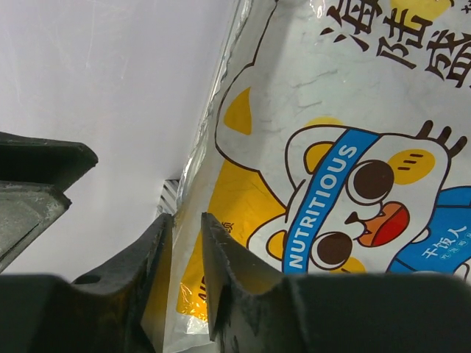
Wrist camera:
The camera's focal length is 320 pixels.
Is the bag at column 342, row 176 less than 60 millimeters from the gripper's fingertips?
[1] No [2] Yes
1
